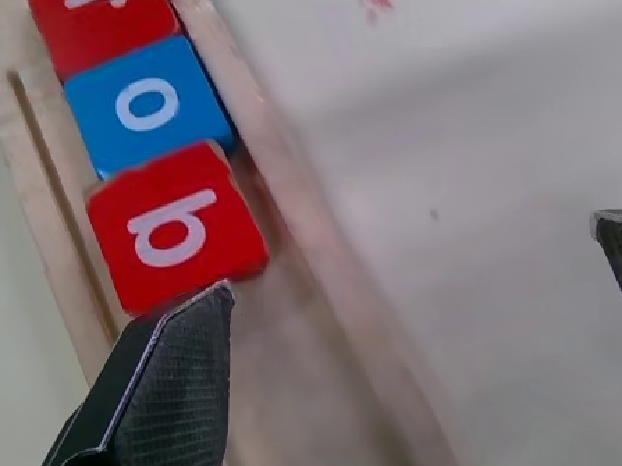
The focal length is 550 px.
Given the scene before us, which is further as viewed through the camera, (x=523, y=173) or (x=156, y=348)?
(x=523, y=173)

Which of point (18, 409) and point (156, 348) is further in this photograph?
point (18, 409)

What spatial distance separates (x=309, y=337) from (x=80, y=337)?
0.05m

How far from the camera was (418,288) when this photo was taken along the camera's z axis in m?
0.12

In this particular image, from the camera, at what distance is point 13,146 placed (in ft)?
0.43

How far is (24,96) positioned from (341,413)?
0.345ft

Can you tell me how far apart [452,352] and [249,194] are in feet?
0.19

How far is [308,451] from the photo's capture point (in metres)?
0.11

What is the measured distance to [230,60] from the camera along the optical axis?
0.459ft

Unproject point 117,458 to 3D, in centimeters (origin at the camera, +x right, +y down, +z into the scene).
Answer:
(-2.2, 2.6, 6.3)

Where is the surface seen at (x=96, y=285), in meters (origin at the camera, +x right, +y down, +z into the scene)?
(-0.046, 0.011, 0.120)

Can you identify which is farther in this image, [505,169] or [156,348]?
[505,169]

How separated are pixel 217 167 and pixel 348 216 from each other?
31 millimetres

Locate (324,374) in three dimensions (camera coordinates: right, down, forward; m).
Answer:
(0.003, 0.031, 0.117)

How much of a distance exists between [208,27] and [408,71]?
52mm

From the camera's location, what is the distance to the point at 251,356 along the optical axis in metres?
0.12

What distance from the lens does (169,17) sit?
14.0 cm

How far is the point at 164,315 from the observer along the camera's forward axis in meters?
0.08

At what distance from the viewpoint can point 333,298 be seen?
122 mm

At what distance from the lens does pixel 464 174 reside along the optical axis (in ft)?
0.43

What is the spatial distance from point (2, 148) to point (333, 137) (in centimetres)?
7.7
